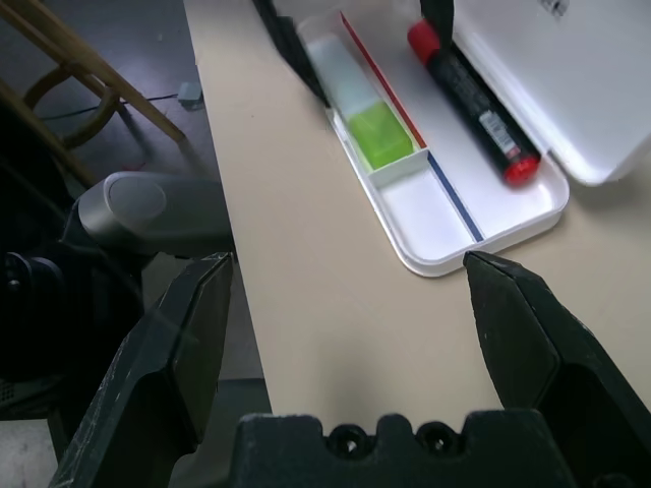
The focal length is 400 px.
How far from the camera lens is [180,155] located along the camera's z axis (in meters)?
1.291

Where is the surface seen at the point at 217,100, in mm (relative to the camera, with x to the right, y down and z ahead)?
(-73, -101, 284)

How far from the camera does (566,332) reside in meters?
0.081

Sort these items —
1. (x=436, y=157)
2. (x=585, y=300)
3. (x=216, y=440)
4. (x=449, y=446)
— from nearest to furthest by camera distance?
(x=449, y=446) < (x=585, y=300) < (x=436, y=157) < (x=216, y=440)

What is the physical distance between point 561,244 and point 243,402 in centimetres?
29.8

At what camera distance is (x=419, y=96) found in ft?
0.797

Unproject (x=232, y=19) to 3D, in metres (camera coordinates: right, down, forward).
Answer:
(-0.069, -0.177, 0.317)

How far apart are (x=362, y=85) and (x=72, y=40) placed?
3.394 ft

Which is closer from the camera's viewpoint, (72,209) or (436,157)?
(436,157)

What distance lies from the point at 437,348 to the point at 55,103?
173.0 centimetres

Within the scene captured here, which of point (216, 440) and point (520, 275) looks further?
point (216, 440)

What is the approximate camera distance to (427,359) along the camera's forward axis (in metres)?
0.184

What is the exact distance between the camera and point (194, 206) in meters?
0.444

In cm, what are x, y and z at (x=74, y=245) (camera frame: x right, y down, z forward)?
(-21.6, 0.2, 35.1)

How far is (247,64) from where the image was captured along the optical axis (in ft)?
0.959

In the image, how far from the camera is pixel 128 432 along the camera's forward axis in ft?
0.223

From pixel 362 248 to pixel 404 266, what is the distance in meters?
0.024

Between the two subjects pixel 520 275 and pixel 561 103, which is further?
pixel 561 103

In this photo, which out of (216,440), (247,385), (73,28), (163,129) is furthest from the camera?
(73,28)

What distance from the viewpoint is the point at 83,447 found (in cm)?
6.3

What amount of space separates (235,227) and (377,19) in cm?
17.8

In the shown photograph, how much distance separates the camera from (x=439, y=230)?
0.204 m

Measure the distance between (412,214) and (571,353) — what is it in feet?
0.462
